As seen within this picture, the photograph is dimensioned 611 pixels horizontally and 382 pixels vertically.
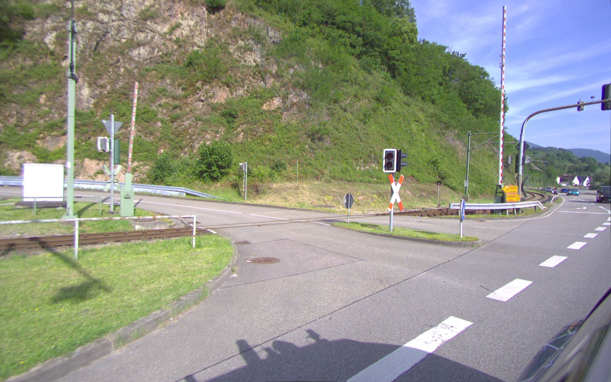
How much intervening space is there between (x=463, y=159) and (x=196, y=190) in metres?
38.5

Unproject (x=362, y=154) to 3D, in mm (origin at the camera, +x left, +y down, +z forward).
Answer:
(-6379, -3287, 32733)

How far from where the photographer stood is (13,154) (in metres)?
28.6

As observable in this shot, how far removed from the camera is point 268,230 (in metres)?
11.1

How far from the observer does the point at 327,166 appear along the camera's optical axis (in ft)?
95.2

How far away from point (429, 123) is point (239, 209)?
1469 inches

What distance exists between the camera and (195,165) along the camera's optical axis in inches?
1127

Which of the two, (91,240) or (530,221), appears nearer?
(91,240)

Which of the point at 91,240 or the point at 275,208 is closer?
the point at 91,240

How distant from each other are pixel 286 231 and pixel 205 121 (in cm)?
2572

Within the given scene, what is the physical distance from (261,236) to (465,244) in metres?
5.89

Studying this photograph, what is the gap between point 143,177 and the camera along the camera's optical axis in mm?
28189

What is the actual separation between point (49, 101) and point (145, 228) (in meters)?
29.0

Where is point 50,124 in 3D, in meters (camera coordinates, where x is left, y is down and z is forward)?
(23.98, -5.76, 30.19)

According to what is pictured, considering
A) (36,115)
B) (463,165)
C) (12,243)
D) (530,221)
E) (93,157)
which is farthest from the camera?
(463,165)

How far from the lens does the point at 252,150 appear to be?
1212 inches

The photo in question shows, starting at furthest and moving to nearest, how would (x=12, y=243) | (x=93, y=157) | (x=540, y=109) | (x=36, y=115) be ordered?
(x=36, y=115) → (x=93, y=157) → (x=540, y=109) → (x=12, y=243)

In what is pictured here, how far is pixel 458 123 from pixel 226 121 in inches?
1510

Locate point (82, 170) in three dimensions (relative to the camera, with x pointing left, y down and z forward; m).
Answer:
(19.30, -1.44, 27.83)

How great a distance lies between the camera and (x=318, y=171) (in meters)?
27.6

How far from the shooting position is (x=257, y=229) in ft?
37.2

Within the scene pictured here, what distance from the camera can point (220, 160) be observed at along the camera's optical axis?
26122 mm

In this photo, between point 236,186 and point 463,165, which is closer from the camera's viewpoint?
point 236,186
